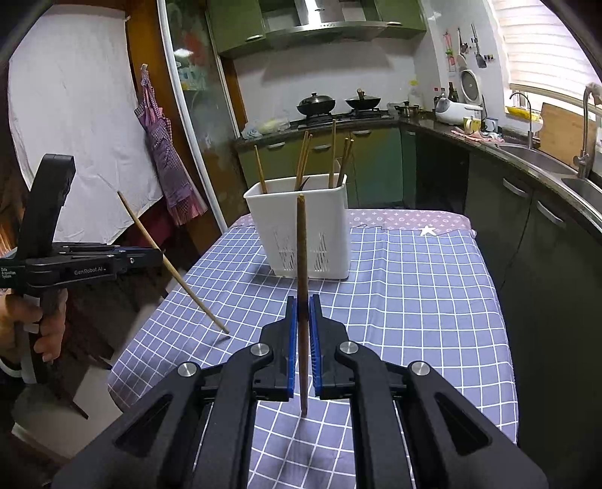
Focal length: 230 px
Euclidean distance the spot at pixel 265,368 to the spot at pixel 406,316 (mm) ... 269
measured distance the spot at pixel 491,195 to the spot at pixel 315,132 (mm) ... 1278
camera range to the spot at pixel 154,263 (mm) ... 207
